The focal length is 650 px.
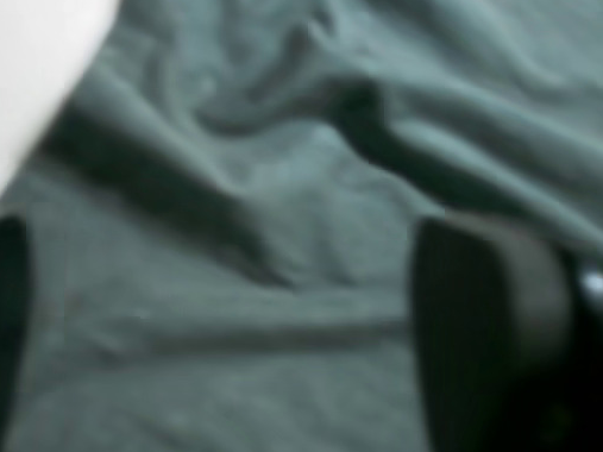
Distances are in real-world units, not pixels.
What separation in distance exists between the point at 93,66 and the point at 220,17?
4.7cm

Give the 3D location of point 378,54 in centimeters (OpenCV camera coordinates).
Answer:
(2.6, -6.1, 24.4)

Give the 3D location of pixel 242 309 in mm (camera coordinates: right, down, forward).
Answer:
(-19, 27, 205)

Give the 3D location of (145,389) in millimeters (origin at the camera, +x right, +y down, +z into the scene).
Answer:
(-47, 50, 188)

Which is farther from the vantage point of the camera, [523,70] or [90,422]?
[523,70]

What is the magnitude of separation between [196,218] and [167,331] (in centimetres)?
3.8

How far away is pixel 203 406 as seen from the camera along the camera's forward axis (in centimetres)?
19.4

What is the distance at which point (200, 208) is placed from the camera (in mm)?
208

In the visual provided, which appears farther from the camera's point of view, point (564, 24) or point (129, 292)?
point (564, 24)

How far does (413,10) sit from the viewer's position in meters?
0.254

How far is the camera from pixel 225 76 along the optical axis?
222mm

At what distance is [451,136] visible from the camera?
0.249m

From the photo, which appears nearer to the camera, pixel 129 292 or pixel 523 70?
pixel 129 292

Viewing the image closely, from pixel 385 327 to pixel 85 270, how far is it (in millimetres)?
101

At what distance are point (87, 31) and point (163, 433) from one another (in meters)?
0.130

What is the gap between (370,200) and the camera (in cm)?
23.1

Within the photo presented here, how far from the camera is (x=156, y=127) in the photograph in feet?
0.685

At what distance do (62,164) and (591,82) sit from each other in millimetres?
208

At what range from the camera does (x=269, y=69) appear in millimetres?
228

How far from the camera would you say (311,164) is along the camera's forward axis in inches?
8.88

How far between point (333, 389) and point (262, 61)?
0.372 feet
